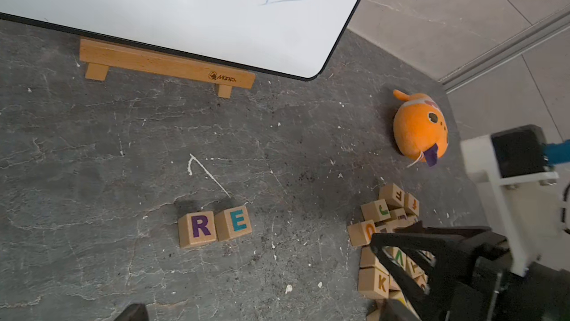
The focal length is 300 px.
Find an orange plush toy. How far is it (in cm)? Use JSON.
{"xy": [418, 123], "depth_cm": 55.3}
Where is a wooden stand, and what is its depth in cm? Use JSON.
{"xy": [105, 55], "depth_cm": 28.8}
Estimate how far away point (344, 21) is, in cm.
40.7
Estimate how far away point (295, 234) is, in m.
0.399
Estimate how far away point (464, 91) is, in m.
0.854
